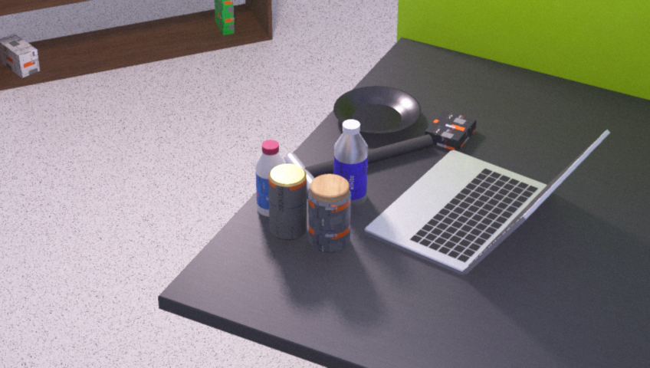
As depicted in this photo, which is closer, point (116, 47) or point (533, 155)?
point (533, 155)

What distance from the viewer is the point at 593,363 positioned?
7.640ft

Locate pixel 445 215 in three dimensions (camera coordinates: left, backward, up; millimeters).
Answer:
(-214, -2624, -56)

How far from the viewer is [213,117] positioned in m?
4.361

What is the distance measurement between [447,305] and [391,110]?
592 millimetres

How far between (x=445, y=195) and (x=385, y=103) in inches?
13.09

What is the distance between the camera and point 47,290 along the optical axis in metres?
3.713

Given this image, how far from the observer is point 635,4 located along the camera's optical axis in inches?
112.84

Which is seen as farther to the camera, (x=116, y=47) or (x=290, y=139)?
(x=116, y=47)

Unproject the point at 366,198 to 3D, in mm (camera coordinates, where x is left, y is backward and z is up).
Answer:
(-76, -2685, -27)

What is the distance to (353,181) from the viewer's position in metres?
2.632

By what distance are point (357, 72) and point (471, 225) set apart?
2021mm

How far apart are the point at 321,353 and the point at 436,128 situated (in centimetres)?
64.6

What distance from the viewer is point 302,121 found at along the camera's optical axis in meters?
4.345

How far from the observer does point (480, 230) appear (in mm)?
2590

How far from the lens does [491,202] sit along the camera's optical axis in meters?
2.656

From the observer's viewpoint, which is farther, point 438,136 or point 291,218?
point 438,136
